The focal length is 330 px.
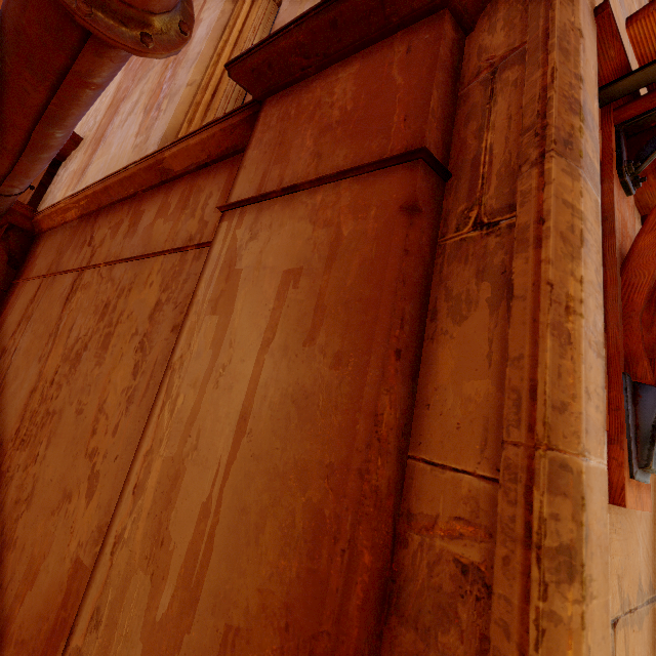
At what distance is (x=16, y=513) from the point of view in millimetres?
2072

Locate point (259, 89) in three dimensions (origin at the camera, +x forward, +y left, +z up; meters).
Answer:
(1.80, 0.37, 1.31)

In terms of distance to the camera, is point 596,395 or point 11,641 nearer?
point 596,395

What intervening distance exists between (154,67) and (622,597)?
6910 mm

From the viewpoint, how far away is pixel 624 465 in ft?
3.09

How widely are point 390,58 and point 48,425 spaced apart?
297cm

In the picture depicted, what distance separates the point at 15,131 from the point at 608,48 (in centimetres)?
350

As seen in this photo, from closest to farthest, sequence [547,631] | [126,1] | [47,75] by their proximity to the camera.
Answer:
[547,631] < [126,1] < [47,75]

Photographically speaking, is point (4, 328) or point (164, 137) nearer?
point (164, 137)

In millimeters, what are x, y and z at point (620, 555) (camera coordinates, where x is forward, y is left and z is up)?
(1044, -931, -723)

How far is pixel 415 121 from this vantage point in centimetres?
114

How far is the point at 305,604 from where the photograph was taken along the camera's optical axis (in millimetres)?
759

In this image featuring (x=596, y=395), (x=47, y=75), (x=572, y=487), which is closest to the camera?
(x=572, y=487)

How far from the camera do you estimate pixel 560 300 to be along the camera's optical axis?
2.31 feet

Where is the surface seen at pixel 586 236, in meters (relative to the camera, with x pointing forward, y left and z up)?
(0.80, -0.63, 0.22)

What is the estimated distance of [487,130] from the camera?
107 centimetres

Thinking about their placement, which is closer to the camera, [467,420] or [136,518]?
[467,420]

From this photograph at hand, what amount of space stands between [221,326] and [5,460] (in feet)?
8.19

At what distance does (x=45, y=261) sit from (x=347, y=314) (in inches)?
175

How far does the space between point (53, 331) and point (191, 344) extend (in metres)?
2.39

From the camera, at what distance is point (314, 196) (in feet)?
4.21

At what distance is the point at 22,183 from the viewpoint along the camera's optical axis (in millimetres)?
3207

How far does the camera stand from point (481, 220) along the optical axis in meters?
0.96
